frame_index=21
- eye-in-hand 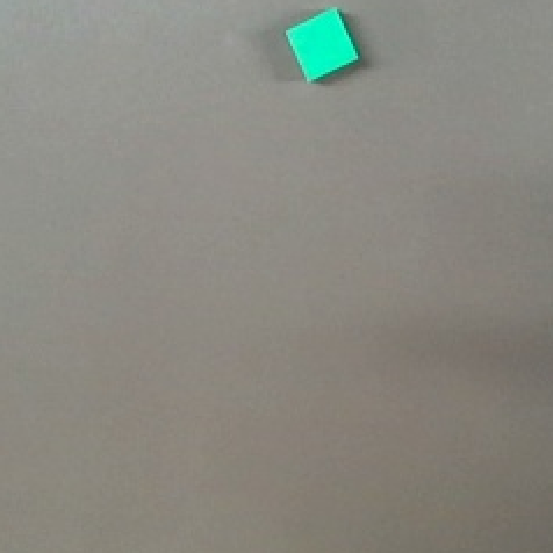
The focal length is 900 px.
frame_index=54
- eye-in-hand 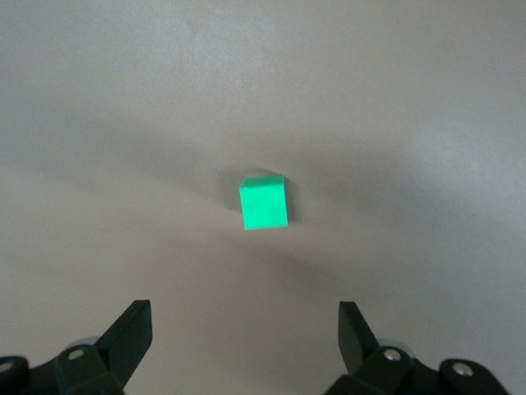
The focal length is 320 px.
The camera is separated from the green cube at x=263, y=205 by 24.3 cm.
